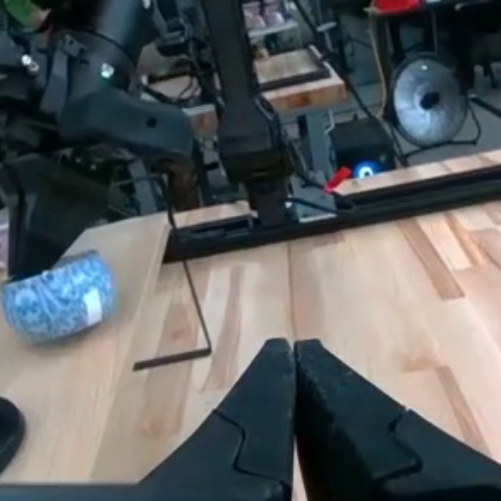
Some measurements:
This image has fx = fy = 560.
What's the span of the cup along its longest direction? Answer in metres. Number only.
=> 0.06
I'd like to know the width of the cup. Answer in metres. Number only.
=> 0.04
